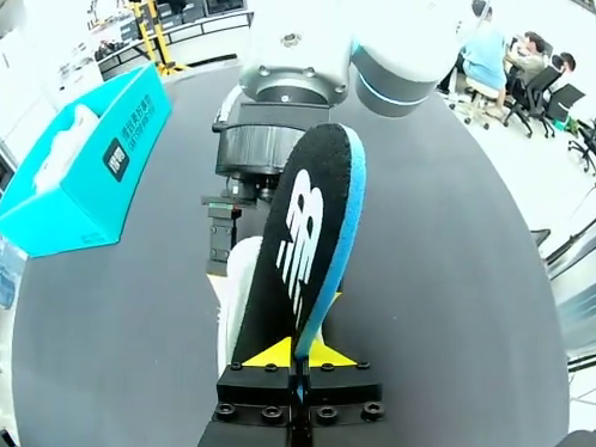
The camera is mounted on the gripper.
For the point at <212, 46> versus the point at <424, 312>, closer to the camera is the point at <424, 312>.
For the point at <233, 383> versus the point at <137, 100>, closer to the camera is the point at <233, 383>.
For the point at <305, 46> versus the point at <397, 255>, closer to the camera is the point at <305, 46>.
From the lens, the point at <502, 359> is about 19.9cm away.
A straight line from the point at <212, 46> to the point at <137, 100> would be 271.1cm long.
